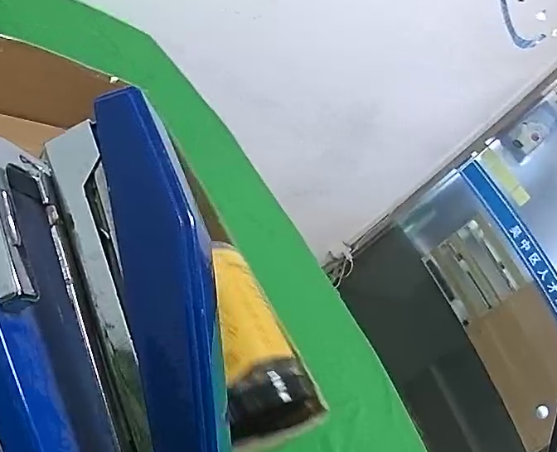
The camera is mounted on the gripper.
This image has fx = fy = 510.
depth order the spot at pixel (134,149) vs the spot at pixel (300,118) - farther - the spot at pixel (300,118)
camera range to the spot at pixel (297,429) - 0.31m
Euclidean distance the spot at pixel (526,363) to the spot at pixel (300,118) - 1.77m
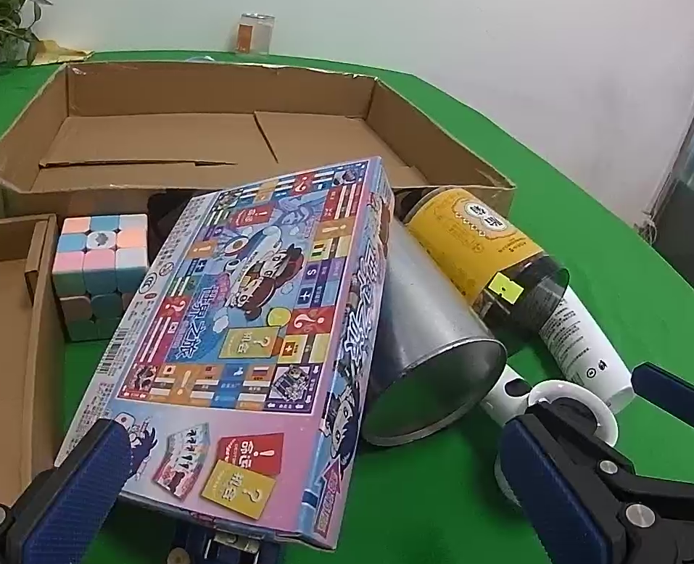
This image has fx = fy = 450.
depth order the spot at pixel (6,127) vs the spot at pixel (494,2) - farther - the spot at pixel (494,2)
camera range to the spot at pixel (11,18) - 0.67m
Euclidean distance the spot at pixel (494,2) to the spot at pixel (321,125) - 1.06m
